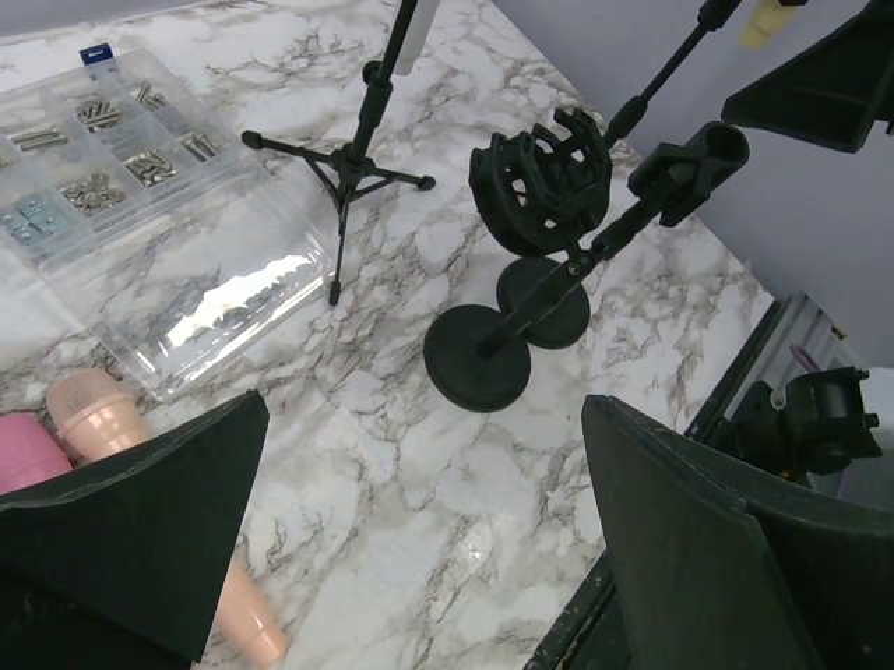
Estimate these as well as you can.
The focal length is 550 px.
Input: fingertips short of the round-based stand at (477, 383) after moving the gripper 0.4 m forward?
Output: No
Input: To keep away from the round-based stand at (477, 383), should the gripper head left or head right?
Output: Left
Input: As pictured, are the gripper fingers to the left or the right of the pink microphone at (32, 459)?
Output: Right
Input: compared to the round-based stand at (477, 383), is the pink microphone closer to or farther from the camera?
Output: Closer
